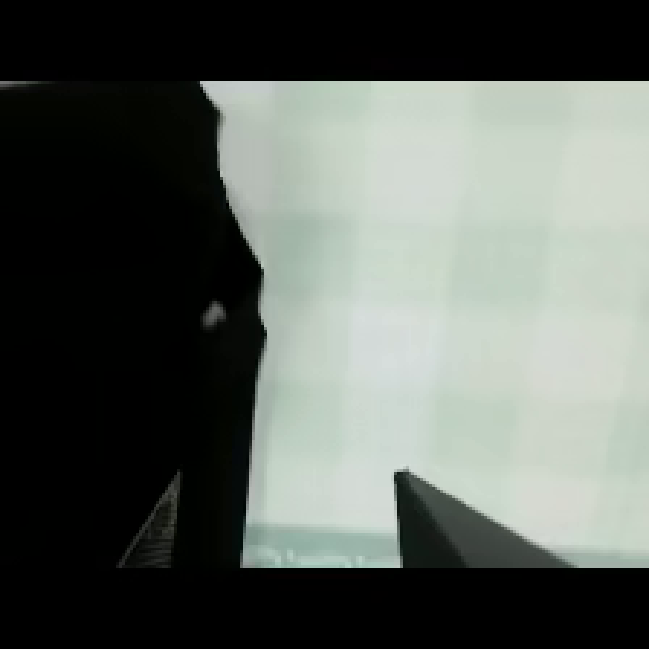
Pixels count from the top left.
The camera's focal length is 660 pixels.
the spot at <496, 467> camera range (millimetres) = 330
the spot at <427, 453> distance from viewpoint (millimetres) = 330
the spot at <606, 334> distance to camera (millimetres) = 305
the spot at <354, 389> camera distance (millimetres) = 322
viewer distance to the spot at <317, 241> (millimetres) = 301
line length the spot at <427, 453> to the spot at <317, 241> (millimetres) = 118
